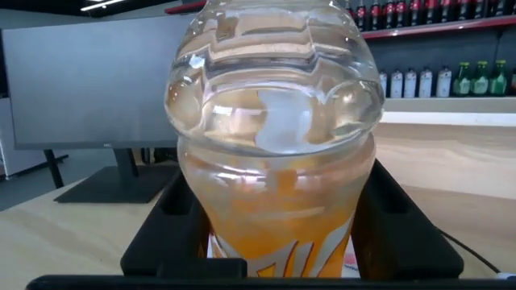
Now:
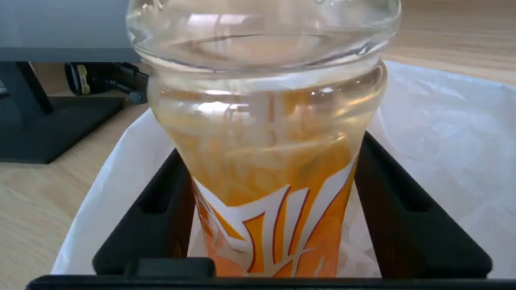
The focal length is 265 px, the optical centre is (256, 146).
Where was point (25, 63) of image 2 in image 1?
[130, 148]
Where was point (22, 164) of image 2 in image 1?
[130, 204]
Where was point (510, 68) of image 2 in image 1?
[394, 144]
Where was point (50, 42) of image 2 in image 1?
[152, 137]
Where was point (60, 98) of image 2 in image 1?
[139, 166]
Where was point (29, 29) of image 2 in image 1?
[142, 131]
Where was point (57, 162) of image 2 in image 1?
[150, 203]
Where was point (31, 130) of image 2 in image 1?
[129, 186]
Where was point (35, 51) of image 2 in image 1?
[143, 142]
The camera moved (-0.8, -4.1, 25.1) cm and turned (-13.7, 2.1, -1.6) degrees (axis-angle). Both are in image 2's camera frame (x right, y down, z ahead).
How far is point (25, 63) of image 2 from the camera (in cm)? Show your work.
Match in image 1: (130, 148)
Lens distortion: small
Without the rotation = (130, 148) rotated by (13.7, -2.1, 1.6) degrees = (115, 79)
Disparity in x = 115 - 25 = 90 px
Pixels from centre = 115 - 256 = -141 px
Depth = (focal length · move right - pixels from centre · move ahead) / disparity = (265 · (-0.8) - (-141) · 25.1) / 90 = (-212 - (-3539.1)) / 90 = 3327.1 / 90 = 37.0 cm
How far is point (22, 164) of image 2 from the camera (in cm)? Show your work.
Match in image 1: (130, 204)
Lens distortion: small
Without the rotation = (130, 204) rotated by (13.7, -2.1, 1.6) degrees = (120, 137)
Disparity in x = 120 - 22 = 98 px
Pixels from centre = 120 - 256 = -136 px
Depth = (focal length · move right - pixels from centre · move ahead) / disparity = (265 · (-0.8) - (-136) · 25.1) / 98 = (-212 - (-3413.6)) / 98 = 3201.6 / 98 = 32.7 cm
